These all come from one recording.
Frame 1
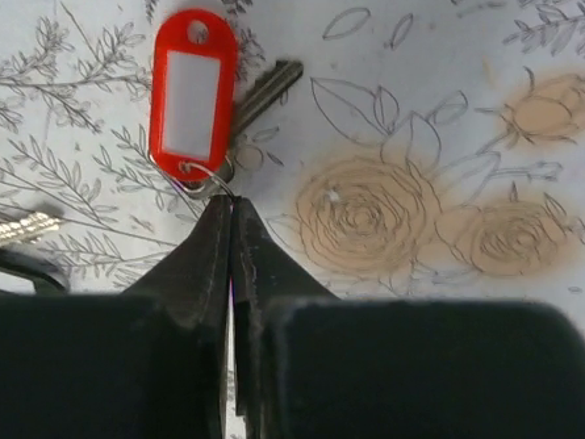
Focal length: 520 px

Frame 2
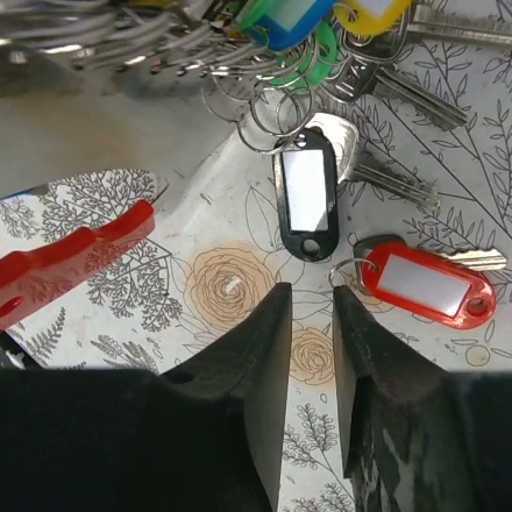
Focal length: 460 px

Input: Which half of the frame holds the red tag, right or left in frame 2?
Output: right
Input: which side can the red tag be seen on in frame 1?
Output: left
